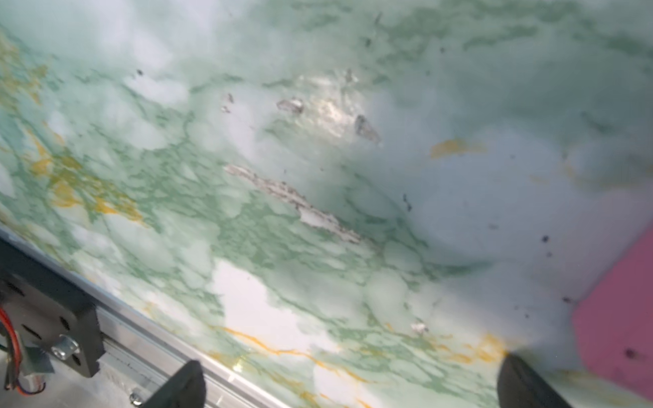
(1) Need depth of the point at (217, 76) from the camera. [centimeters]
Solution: 8.9 centimeters.
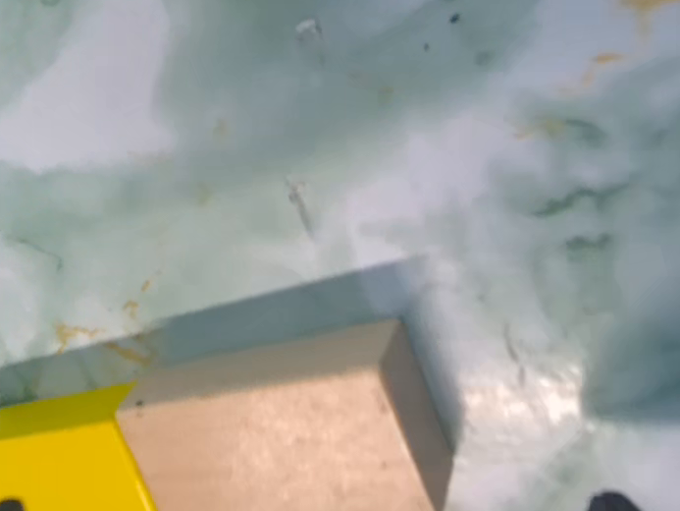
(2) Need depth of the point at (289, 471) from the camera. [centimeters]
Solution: 12.1 centimeters.
